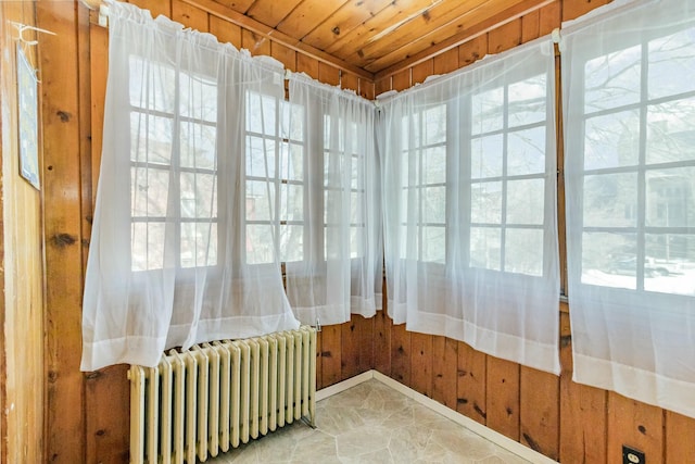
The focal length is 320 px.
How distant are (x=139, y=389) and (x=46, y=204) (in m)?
0.91

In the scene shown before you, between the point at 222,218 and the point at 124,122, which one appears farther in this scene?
the point at 222,218

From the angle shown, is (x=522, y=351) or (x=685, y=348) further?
(x=522, y=351)

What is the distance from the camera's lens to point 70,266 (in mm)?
1460

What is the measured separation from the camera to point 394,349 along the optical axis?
8.58 ft

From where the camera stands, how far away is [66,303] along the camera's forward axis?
1.46m

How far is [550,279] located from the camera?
1.63m

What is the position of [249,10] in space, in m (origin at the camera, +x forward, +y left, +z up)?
(1.84, 0.57, 1.28)

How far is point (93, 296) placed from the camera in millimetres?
1413

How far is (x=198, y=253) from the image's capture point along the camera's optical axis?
5.36 feet

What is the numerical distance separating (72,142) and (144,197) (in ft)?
1.27

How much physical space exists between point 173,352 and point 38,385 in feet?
1.60

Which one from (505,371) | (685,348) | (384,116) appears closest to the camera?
(685,348)

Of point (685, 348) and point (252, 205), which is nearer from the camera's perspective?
point (685, 348)

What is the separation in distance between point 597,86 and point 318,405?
2.49 m

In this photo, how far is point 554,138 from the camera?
1.62 metres

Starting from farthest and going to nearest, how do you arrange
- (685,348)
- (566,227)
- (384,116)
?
(384,116) → (566,227) → (685,348)

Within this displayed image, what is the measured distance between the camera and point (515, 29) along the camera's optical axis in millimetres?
1814

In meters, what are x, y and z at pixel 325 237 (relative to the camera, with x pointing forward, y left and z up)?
(2.21, 0.15, -0.04)

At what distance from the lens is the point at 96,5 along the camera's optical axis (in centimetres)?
147

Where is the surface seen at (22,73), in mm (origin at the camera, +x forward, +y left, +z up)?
(1027, 1046, 510)

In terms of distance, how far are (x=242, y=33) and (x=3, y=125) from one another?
4.69 ft

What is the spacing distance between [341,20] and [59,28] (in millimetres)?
1390
